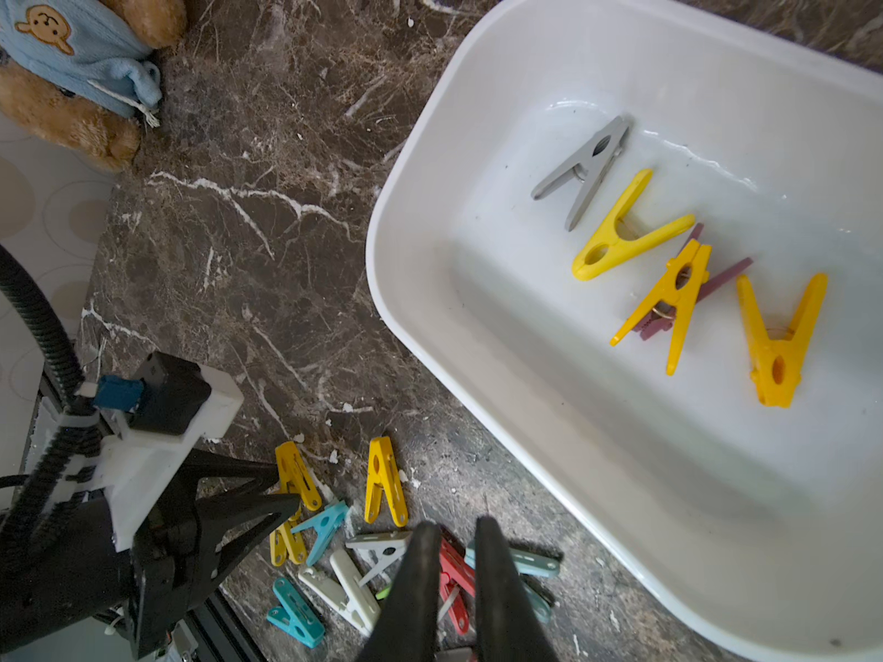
Project the fingertip-to-orange-yellow clothespin near (675, 291) vector onto the approach axis: how long is it? Report lengths in inches. Digits only.
Answer:
3.7
Lateral shift needed to align the end effector with the orange-yellow clothespin near (675, 291)? Report lengths in inches. Digits only. Count right as positive.
Answer:
+3.8
Left or right: which way must the jaws travel to line up with the yellow clothespin near (778, 357)?
Answer:
right
What's the approach-axis offset to the yellow clothespin near (778, 357) from the fingertips? Report lengths in inches. Digits only.
Answer:
3.0
For the orange-yellow clothespin near (675, 291), give the up-or-down offset from the gripper's boresight in the wrist image. Report lengths in inches. Digits only. Count up as positive.
Answer:
+1.1
